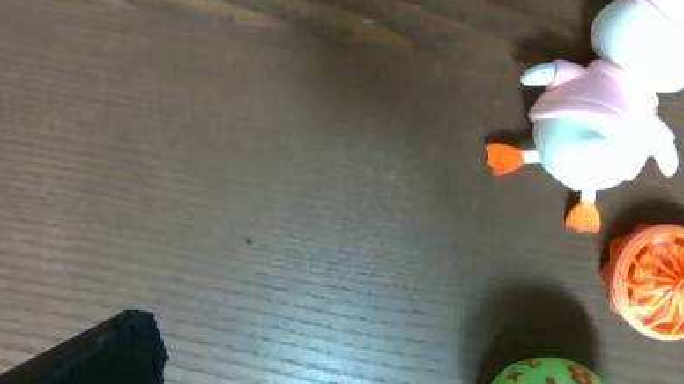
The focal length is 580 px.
- L/R of the small orange wheel w.r.t. gripper: right
- TCP approach distance the small orange wheel (mm): 134
- hand lateral shift for the duck (mm; count right as positive): +73
- sensor-to-duck distance (mm): 234
